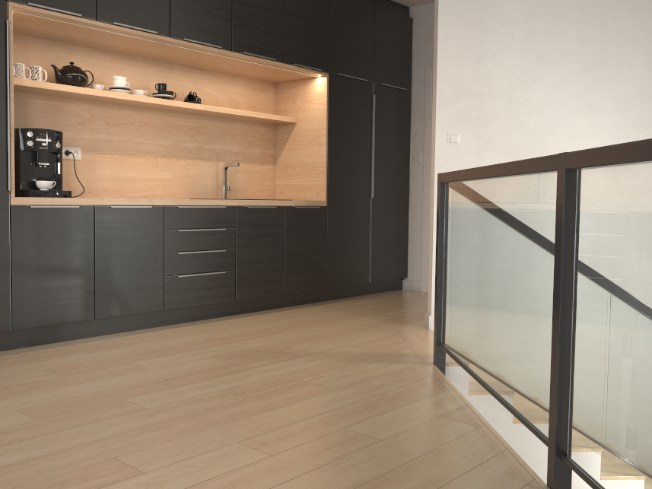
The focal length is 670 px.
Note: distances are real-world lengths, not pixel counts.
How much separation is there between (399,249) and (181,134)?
2.38 meters

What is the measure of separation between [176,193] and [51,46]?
1371 mm

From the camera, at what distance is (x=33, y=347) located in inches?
149

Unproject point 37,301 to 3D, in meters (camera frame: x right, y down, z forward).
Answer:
(-1.63, 0.32, 3.78)

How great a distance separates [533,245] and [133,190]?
11.1 feet

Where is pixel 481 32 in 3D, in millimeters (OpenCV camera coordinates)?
(1019, -1388, 4418)

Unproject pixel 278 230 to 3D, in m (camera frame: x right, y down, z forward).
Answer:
(-0.36, -0.11, 5.19)

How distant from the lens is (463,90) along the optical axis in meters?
4.44

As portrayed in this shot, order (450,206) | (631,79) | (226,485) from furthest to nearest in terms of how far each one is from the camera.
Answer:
(631,79)
(450,206)
(226,485)

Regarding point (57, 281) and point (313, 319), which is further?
point (313, 319)

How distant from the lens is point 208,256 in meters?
4.69

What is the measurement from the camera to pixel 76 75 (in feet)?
13.9

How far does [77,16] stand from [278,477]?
9.87ft

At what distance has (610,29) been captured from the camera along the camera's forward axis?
4474 millimetres

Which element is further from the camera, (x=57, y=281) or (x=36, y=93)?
(x=36, y=93)

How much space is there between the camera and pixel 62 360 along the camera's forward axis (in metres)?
3.50

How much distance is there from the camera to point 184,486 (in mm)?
2004

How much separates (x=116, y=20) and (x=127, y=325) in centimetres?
189

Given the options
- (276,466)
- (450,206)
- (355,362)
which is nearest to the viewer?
(276,466)

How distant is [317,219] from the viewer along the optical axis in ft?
18.1

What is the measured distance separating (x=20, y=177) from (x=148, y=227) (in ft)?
2.72

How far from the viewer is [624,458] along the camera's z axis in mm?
1653

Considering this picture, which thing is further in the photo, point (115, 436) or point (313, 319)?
point (313, 319)
